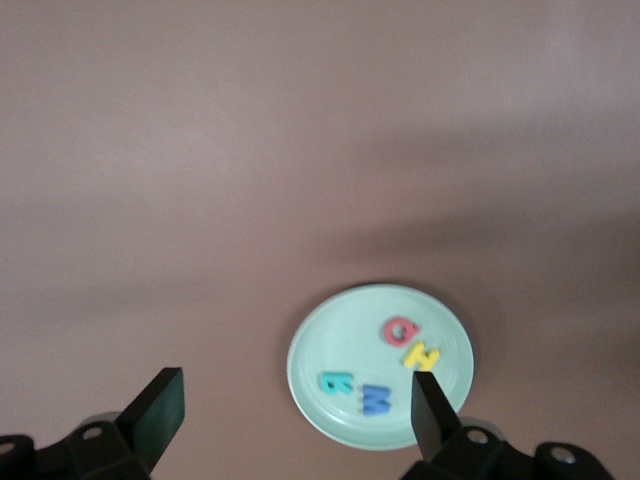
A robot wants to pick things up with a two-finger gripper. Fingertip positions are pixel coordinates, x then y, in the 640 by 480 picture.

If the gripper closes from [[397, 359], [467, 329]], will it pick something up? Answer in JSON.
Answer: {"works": true}

